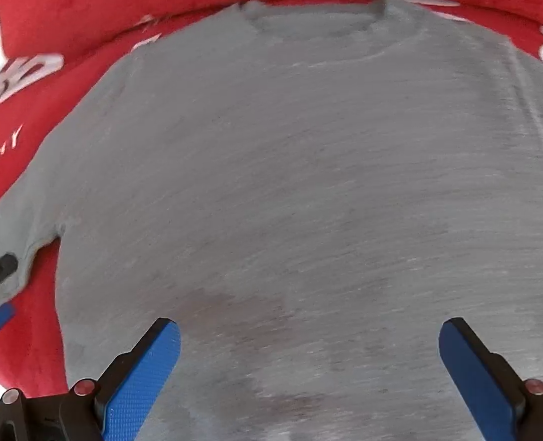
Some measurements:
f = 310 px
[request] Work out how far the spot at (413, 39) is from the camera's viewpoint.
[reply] 0.182m.
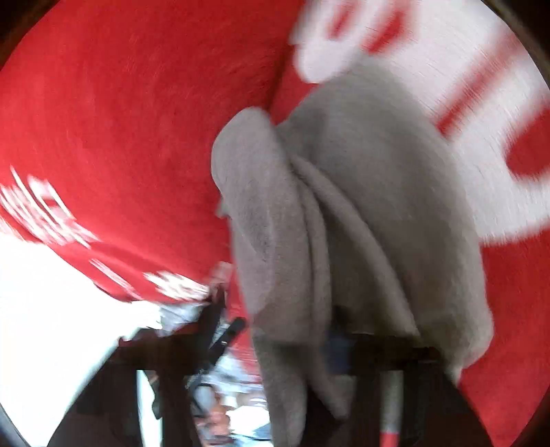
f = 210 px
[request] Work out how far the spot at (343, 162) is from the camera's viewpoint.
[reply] 0.100m.
